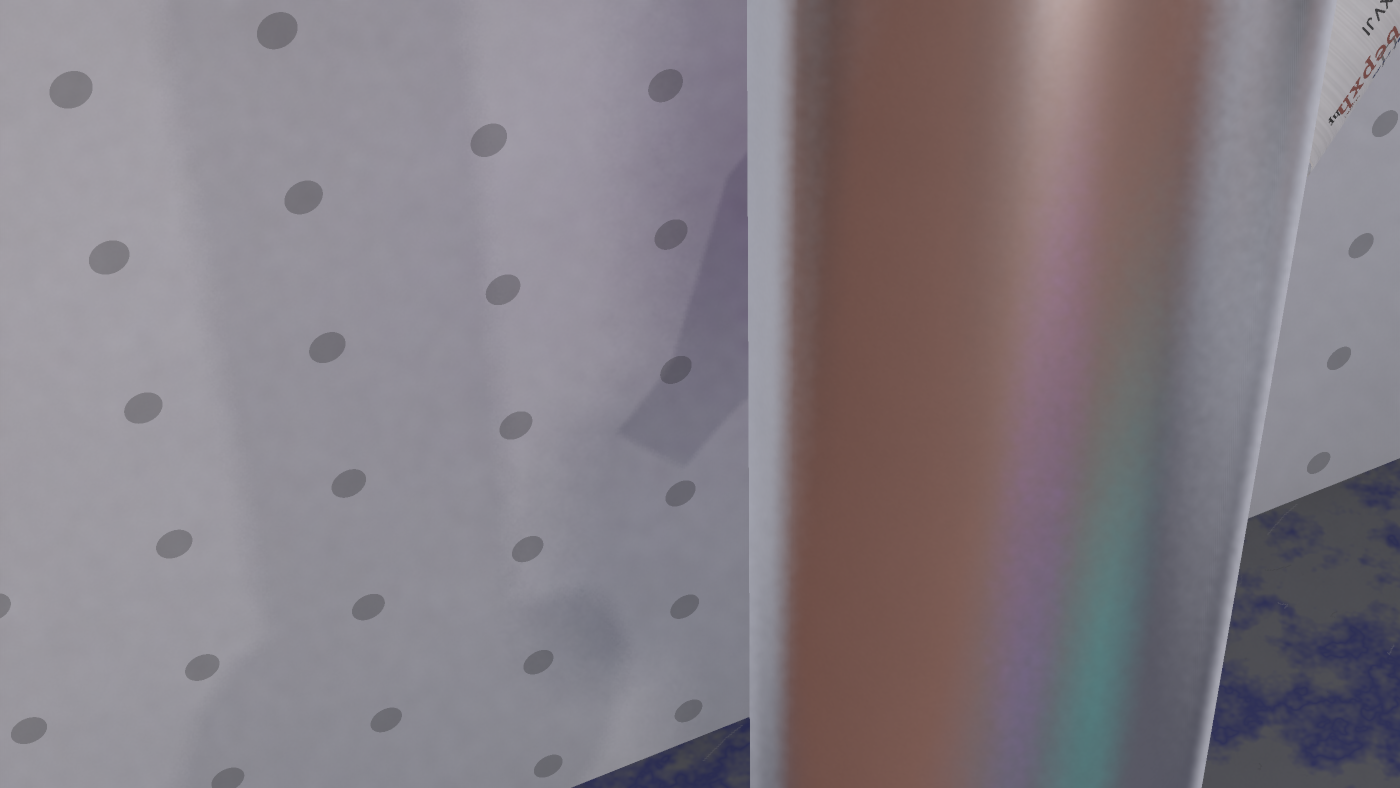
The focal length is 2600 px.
**Question:** For this image, determine the depth of point 1197,461.
A: 31.8 cm
B: 56.3 cm
C: 99.8 cm
**Answer:** A: 31.8 cm

**Question:** I'm wondering how far point 130,300 is from point 925,495.
A: 64.5 cm
B: 39.1 cm
**Answer:** B: 39.1 cm

**Question:** In this picture, how far from the camera is point 740,49?
A: 14.8 cm
B: 70.5 cm
C: 6.8 cm
D: 32.3 cm
**Answer:** B: 70.5 cm

**Question:** Please report the distance between the lens and point 273,751.
A: 18.0 cm
B: 166.7 cm
C: 79.4 cm
D: 37.8 cm
**Answer:** C: 79.4 cm

